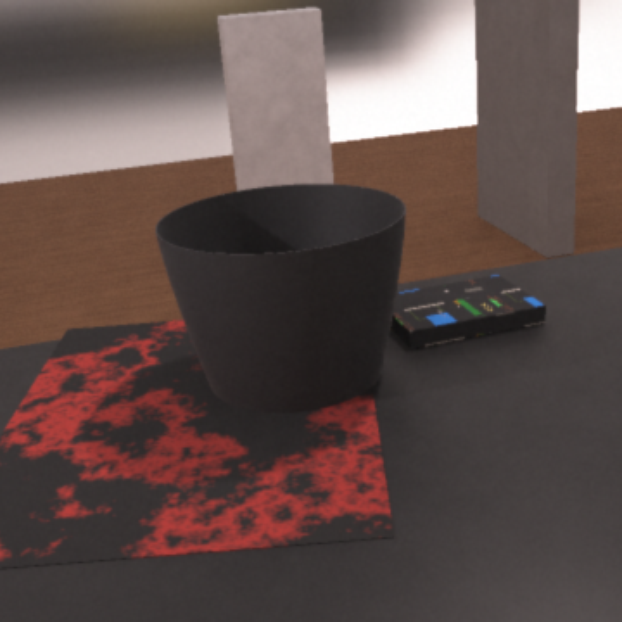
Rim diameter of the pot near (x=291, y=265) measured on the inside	193 millimeters
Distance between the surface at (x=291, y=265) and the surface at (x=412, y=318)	211 millimeters
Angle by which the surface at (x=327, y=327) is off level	79°
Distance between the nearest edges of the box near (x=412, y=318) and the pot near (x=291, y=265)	27 millimeters
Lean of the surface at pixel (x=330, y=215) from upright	8°
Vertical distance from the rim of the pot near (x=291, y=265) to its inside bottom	132 millimeters
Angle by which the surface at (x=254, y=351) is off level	78°
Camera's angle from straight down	69°
